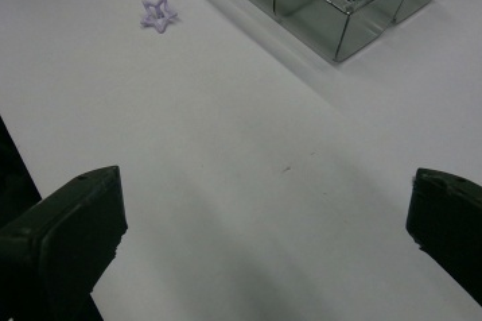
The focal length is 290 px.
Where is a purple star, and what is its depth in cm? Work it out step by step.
Position in the image: (158, 16)
Opposite edges: (147, 14), (174, 16)
Span in pixels = sqrt((174 - 147)^2 + (16 - 14)^2) = 27 px
Actual span: about 2.3 cm
Distance from the camera = focal length * actual span / span in pixels = 290 * 2.3 / 27 = 24.7 cm
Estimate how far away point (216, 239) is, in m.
0.16
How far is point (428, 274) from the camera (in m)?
0.14
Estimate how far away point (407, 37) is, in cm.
21.5
